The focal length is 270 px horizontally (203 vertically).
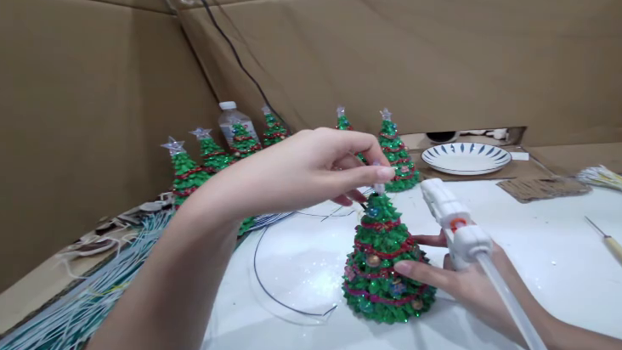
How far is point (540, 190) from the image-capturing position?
377 mm

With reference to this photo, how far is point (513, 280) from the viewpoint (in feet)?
0.603

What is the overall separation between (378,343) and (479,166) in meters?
0.444

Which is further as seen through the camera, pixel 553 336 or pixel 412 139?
pixel 412 139

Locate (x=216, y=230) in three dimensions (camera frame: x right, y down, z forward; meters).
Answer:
(-0.049, 0.040, 0.161)

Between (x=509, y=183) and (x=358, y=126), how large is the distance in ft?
1.242

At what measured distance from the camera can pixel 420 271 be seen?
0.695 ft

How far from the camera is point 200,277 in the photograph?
0.195m

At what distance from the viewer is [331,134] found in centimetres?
17.0

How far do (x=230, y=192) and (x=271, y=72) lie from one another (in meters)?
0.582

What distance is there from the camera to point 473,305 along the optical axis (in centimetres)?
18.5

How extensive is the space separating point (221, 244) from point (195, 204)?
4.3 centimetres

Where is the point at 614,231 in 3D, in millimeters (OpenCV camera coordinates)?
(386, 98, 272)

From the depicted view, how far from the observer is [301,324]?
0.286 metres

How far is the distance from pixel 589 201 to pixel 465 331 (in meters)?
0.328

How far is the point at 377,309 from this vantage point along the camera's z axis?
0.256 m

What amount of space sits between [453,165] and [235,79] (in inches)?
21.91

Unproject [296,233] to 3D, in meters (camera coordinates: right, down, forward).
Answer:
(-0.019, 0.120, 0.433)

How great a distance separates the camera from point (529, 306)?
17.4 cm
